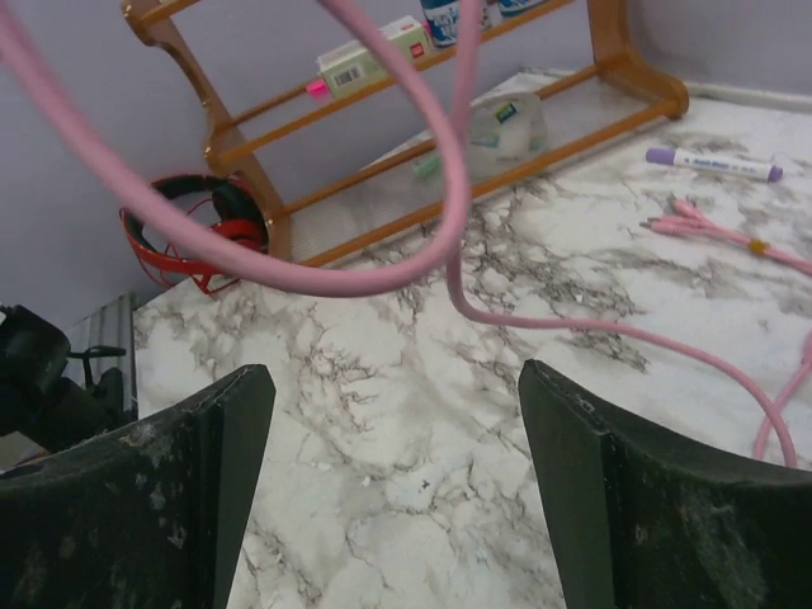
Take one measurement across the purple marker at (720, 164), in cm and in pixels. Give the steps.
Actual size ≈ 11.9 cm
Edge pixels: (647, 152), (781, 175)
Size in the image = √((781 - 647)² + (175 - 152)²) = 136 px
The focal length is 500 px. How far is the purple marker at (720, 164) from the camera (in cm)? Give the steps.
Distance from the camera = focal length × actual size / size in the image = 500 × 11.9 / 136 = 43.8 cm
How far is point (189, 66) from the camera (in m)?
0.552
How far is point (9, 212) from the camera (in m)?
0.641
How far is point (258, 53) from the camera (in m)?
0.678
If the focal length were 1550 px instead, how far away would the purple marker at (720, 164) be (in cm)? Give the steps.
Distance from the camera = focal length × actual size / size in the image = 1550 × 11.9 / 136 = 135.6 cm
